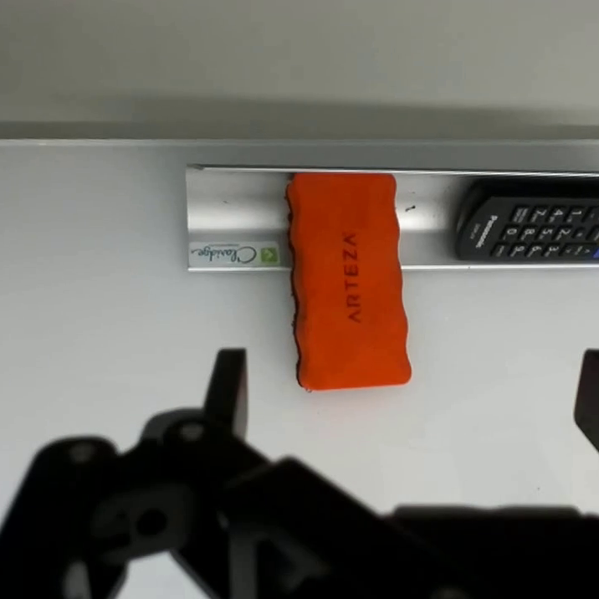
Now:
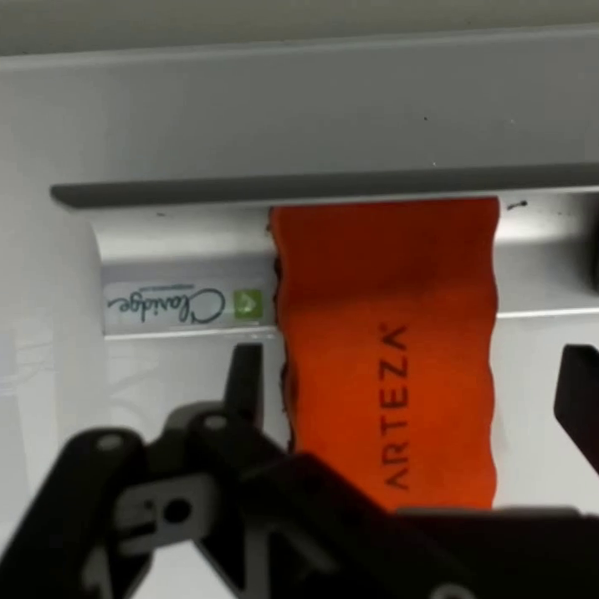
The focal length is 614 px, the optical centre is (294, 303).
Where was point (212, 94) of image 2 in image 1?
[246, 160]
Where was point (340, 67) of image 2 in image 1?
[315, 151]
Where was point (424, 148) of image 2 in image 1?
hidden
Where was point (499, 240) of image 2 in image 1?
[404, 230]
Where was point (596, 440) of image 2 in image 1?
on the gripper
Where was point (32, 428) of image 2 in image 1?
[131, 337]
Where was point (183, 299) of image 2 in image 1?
[233, 250]
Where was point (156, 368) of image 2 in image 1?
[210, 301]
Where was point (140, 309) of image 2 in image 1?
[209, 254]
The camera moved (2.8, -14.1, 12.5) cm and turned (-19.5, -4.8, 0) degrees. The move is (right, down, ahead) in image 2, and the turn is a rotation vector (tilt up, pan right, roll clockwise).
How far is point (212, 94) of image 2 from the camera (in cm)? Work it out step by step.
Same point in image 1: (246, 160)
Lens distortion: small
Without the rotation = (246, 160) rotated by (19.5, 4.8, 0) degrees = (295, -89)
Disparity in y = -89 - 94 = -183 px
Pixels from centre = -89 - 303 = -392 px
Depth = (focal length * move down - pixels from centre * move ahead) / disparity = (614 * (-14.1) - (-392) * 12.5) / (-183) = (-8657.4 - (-4900)) / (-183) = -3757.4 / (-183) = 20.5 cm
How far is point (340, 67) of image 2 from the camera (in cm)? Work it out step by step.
Same point in image 1: (315, 151)
Lens distortion: small
Without the rotation = (315, 151) rotated by (19.5, 4.8, 0) degrees = (375, -104)
Disparity in y = -104 - 67 = -171 px
Pixels from centre = -104 - 303 = -407 px
Depth = (focal length * move down - pixels from centre * move ahead) / disparity = (614 * (-14.1) - (-407) * 12.5) / (-171) = (-8657.4 - (-5087.5)) / (-171) = -3569.9 / (-171) = 20.9 cm
